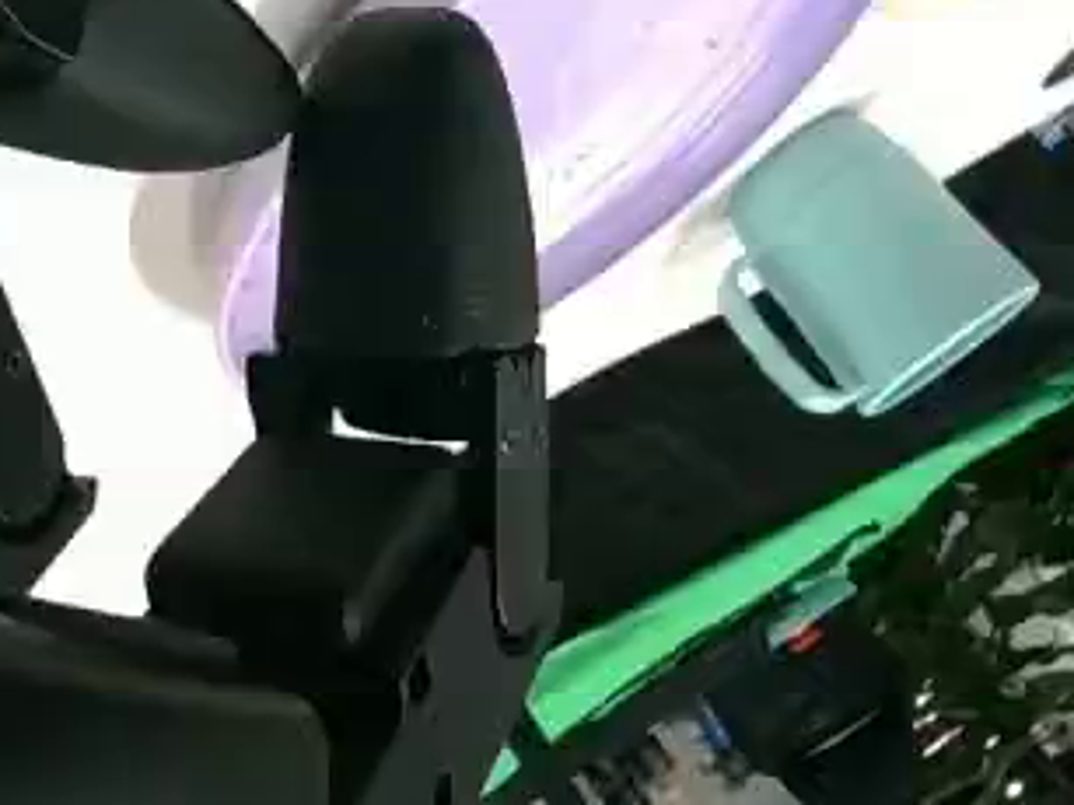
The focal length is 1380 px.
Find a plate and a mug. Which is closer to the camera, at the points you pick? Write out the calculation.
Plate: pixel (669, 8), depth ≈ 34.5 cm
Mug: pixel (876, 260), depth ≈ 49.0 cm
Comparison: 34.5 < 49.0
Answer: plate
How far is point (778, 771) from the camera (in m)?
3.554
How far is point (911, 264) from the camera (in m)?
0.486
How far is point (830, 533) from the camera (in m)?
1.084
